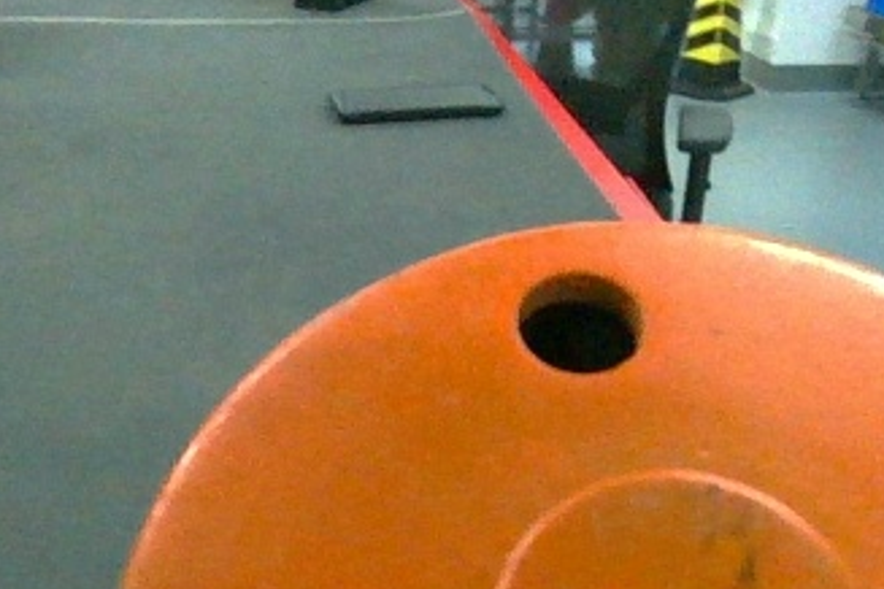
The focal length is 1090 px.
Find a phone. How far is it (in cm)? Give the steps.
Position in the image: (401, 101)
Endpoints: (334, 106), (498, 98)
Size in the image = √((498 − 334)² + (106 − 98)²) = 164 px
Real size ≈ 17.0 cm
Distance = focal length × real size ÷ size in the image = 1090 × 17.0 ÷ 164 = 113.0 cm
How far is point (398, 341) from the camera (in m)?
0.08
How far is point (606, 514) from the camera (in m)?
0.07
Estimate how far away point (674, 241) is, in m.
0.08
